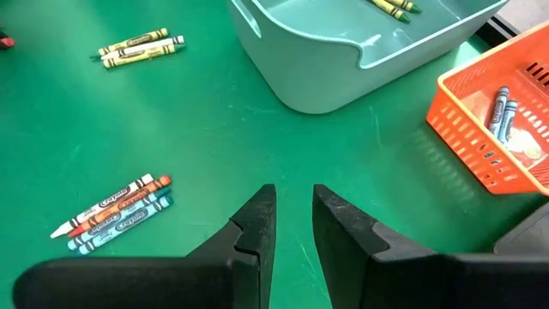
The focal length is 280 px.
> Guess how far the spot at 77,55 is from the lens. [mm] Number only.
317
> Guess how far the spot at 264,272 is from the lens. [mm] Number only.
68
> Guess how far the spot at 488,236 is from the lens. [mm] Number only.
229
